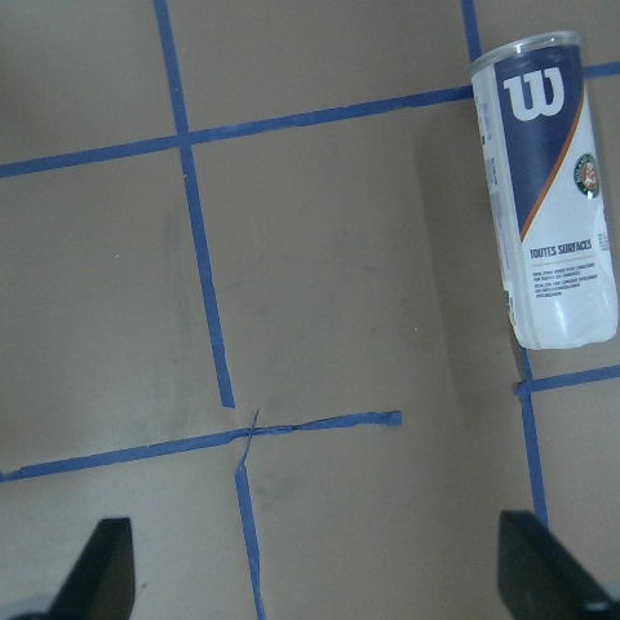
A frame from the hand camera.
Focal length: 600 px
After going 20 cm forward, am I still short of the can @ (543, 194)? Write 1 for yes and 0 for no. 1
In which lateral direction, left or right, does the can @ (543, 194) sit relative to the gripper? right
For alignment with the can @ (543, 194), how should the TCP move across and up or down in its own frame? right by 17.7 cm / up by 10.9 cm
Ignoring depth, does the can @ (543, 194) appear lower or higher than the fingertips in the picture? higher
